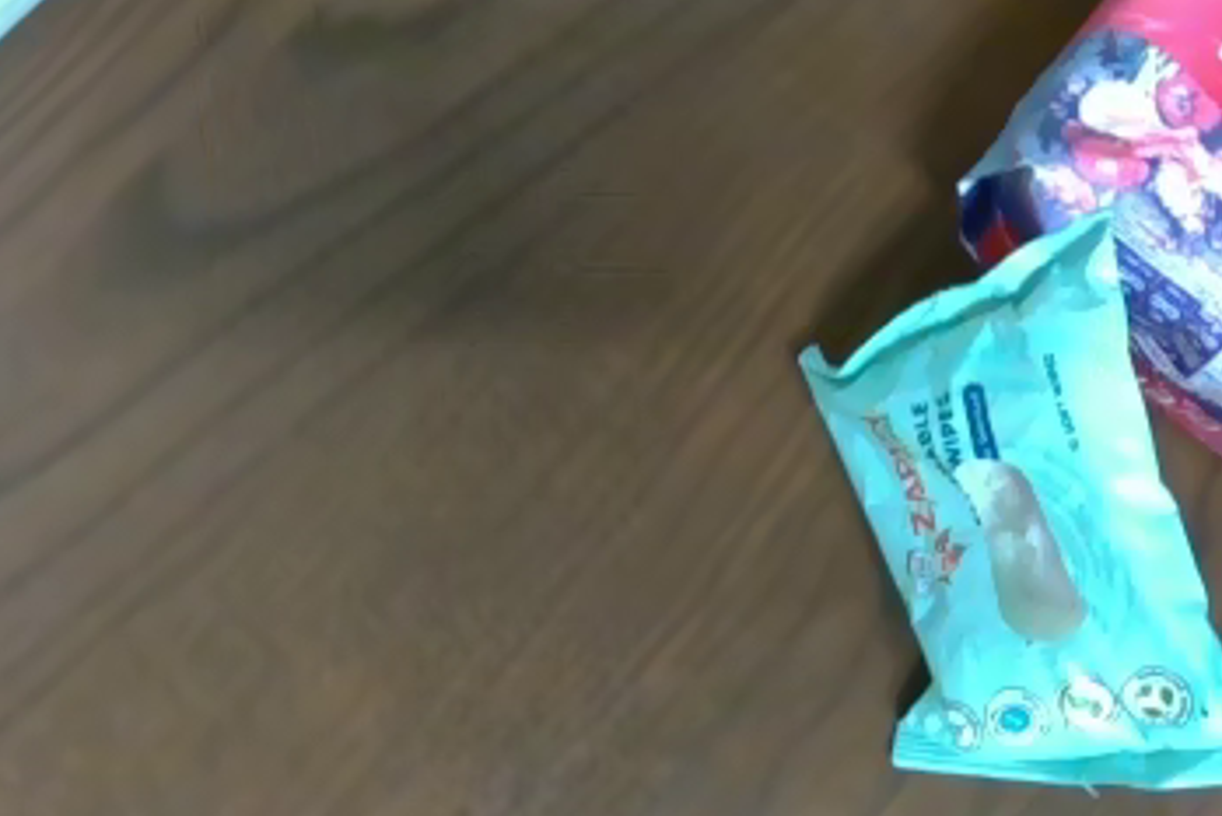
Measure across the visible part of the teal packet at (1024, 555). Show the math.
Real size ≈ 11.7 cm
Opposite edges: (931, 298), (1106, 782)
Size in pixels = √((1106 − 931)² + (782 − 298)²) = 515 px
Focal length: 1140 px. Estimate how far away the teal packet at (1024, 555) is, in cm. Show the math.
Distance = focal length × real size ÷ size in pixels = 1140 × 11.7 ÷ 515 = 25.9 cm
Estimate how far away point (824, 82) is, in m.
0.307
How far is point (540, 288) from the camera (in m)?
0.308
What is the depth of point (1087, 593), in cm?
24.0
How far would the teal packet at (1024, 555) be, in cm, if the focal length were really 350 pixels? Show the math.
Distance = focal length × real size ÷ size in pixels = 350 × 11.7 ÷ 515 = 8.0 cm
